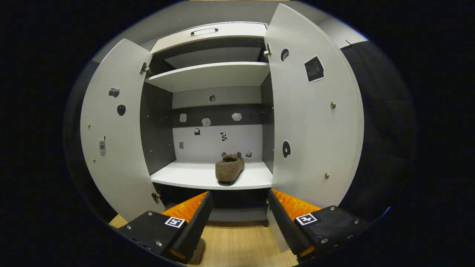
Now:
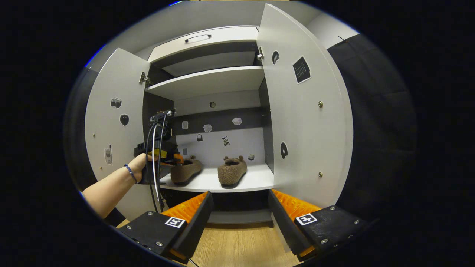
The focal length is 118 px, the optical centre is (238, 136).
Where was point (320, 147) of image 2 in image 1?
[328, 148]
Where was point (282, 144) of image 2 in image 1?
[284, 142]
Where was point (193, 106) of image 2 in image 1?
[192, 100]
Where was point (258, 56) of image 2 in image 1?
[264, 53]
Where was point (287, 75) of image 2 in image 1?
[297, 74]
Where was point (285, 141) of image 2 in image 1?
[289, 140]
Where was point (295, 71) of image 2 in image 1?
[307, 70]
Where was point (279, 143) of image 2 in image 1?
[281, 141]
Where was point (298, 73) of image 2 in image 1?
[309, 72]
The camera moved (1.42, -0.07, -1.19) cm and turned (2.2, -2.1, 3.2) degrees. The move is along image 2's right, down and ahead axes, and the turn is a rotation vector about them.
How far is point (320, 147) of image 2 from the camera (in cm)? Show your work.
Same point in image 1: (328, 148)
Lens distortion: too large to triangulate
Depth by eye ≈ 12.3 cm
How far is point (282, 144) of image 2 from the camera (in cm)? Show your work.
Same point in image 1: (284, 142)
Lens distortion: small
Corrected for the turn = (284, 142) rotated by (-2.2, 2.1, -3.2) degrees = (290, 144)
Disparity in x = 290 − 282 = 8 px, too small to triangulate
Depth by eye ≈ 26.9 cm
